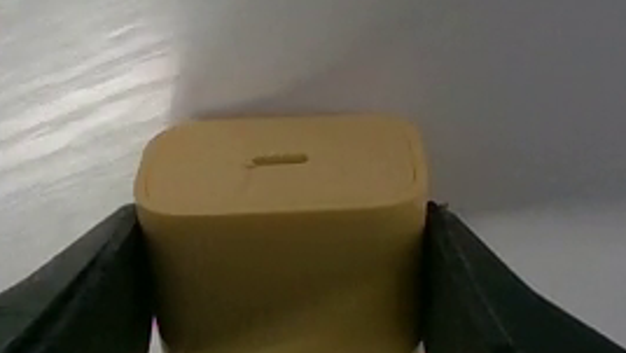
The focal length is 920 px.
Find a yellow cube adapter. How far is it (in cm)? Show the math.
Pixel: (283, 225)
Opposite edges: (157, 276), (418, 268)
Span in pixels = √((418 - 157)² + (276 - 268)²) = 261 px
True span ≈ 3.8 cm
Depth = focal length × true span / span in pixels = 920 × 3.8 / 261 = 13.4 cm
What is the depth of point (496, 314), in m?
0.10
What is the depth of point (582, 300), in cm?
16.2
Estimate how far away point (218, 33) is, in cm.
14.4
